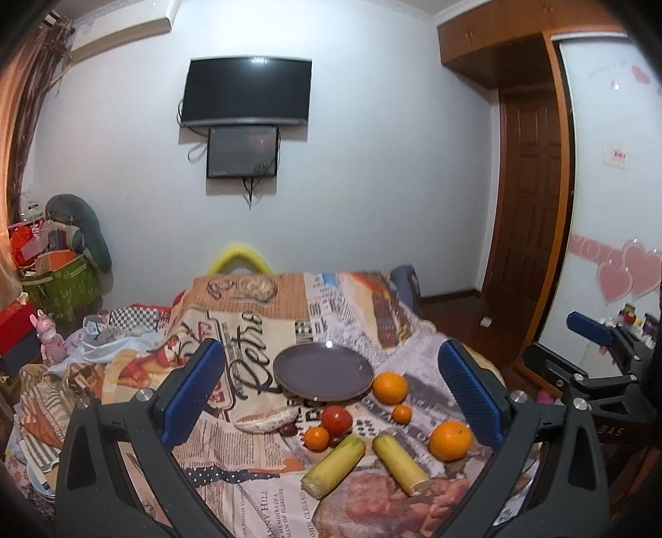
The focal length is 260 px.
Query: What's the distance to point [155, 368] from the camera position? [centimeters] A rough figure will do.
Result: about 36 centimeters
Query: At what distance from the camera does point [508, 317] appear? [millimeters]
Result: about 1829 millimeters
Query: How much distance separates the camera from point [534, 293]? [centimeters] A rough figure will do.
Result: about 158 centimeters
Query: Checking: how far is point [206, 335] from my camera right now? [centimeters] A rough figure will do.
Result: about 55 centimeters
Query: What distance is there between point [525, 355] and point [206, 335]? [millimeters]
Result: about 606 millimeters
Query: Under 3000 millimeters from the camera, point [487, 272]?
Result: yes
